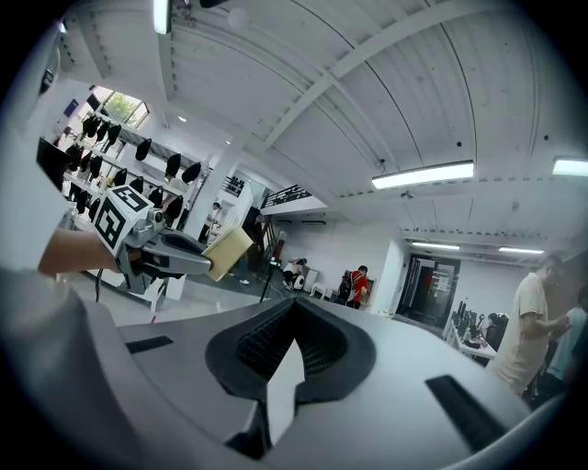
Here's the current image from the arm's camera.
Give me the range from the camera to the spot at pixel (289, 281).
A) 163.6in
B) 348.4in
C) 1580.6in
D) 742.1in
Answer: A)
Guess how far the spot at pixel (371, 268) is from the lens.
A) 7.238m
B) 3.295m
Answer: B)
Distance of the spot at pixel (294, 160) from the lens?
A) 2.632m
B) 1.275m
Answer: A)
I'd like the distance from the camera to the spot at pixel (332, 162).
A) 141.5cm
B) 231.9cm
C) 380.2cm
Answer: B)
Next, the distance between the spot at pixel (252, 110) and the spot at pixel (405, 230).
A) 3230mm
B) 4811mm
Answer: B)
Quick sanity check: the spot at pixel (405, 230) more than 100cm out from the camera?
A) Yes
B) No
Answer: A)
